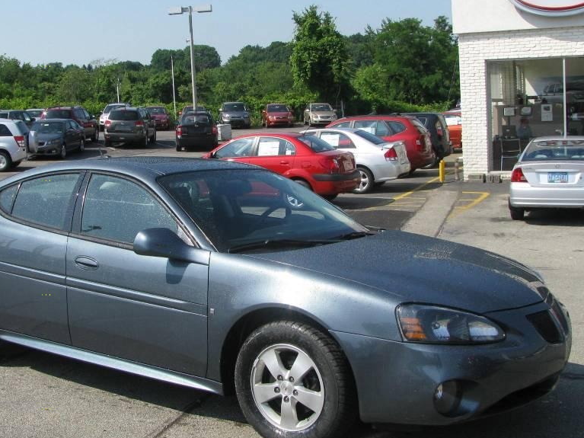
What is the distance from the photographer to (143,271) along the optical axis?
15.1ft

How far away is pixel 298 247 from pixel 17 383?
224 centimetres

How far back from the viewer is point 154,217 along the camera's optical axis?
480 centimetres

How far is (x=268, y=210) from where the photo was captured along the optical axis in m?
5.17

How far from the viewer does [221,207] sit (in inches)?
194

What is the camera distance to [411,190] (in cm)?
1866

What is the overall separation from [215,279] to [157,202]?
30.0 inches

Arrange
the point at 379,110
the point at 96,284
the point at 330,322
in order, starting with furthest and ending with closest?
the point at 379,110 > the point at 96,284 > the point at 330,322

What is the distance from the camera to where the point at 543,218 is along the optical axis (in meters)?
13.7

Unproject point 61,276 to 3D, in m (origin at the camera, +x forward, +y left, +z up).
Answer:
(4.98, 1.48, -0.37)

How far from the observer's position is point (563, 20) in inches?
709

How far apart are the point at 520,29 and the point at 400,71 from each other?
56.9 metres

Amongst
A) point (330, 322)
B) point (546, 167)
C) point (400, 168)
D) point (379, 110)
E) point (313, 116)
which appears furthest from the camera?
point (379, 110)

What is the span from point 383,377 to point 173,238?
147 centimetres

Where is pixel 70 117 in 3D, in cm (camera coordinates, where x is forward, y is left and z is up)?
(3769, 1078, 493)

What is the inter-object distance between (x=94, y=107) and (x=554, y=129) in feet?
155

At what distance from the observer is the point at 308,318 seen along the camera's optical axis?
4050 mm

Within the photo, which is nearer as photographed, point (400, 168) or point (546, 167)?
point (546, 167)

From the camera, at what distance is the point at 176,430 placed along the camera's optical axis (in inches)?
177

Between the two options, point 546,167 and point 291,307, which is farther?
point 546,167

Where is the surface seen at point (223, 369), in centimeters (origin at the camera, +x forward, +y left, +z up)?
(440, 39, -85)

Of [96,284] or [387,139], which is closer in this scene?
[96,284]

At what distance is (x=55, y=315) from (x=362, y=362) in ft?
7.25
